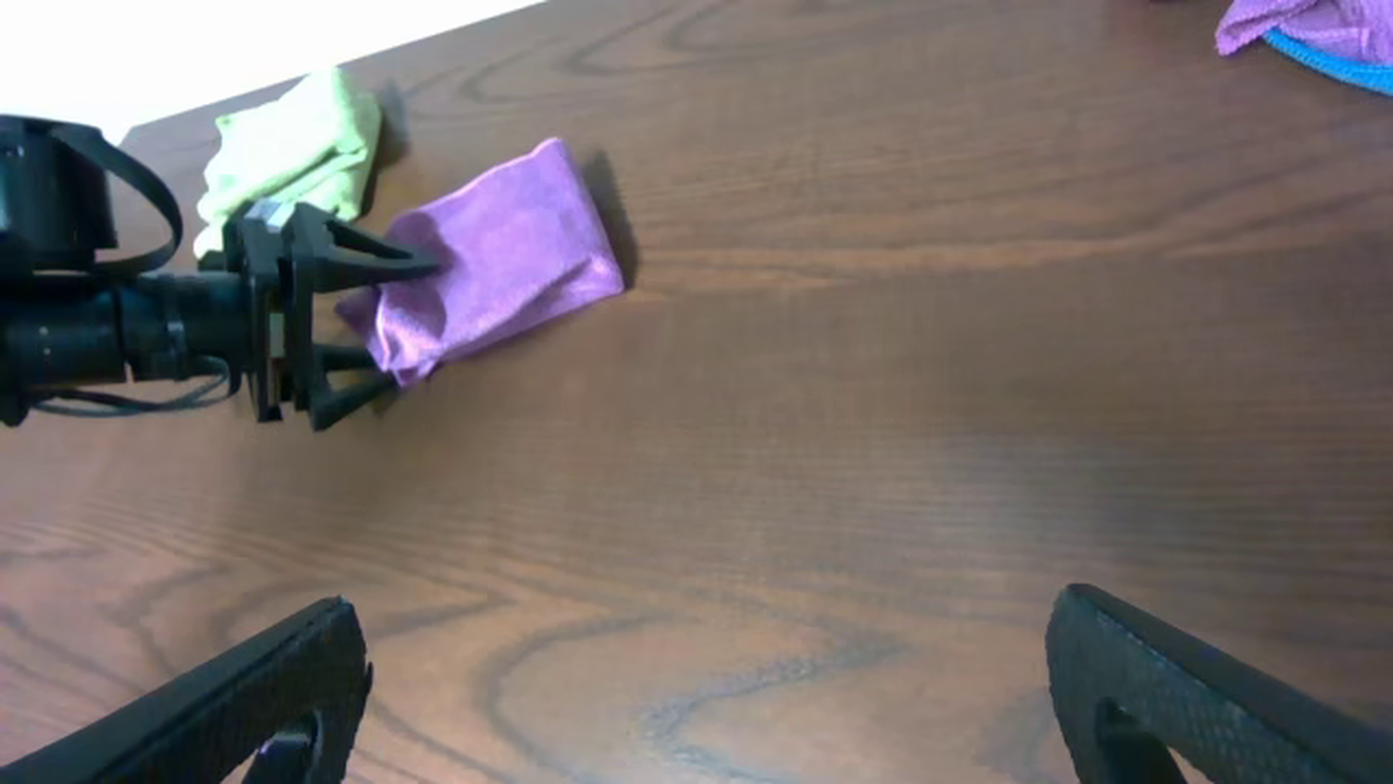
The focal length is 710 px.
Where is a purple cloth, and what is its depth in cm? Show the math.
Position in the image: (510, 231)
Edge pixels: (352, 326), (596, 211)
Apparent size = √((596 − 352)² + (326 − 211)²) = 270 px
Actual size ≈ 16.1 cm
Depth = focal length × actual size / apparent size = 710 × 16.1 / 270 = 42.3 cm
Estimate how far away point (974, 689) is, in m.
0.268
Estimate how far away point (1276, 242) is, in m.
0.299
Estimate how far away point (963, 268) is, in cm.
35.1
